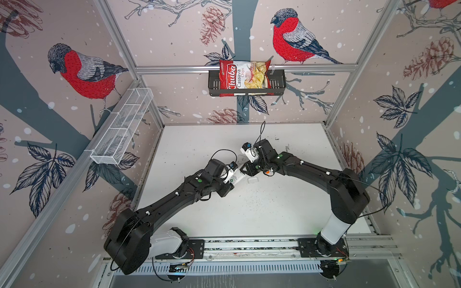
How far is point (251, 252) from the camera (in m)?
0.739
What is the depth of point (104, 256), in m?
0.737
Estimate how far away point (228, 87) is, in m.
0.898
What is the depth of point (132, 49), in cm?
88.7
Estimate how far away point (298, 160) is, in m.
0.612
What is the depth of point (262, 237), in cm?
78.6
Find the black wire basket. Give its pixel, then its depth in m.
(278, 81), 0.960 m
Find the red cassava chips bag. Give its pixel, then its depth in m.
(234, 75), 0.885 m
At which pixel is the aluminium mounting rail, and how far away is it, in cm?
(376, 247), 75.3 cm
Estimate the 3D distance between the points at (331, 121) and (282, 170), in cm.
82.1
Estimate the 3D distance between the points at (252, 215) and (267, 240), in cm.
11.8
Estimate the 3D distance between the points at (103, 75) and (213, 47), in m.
0.517
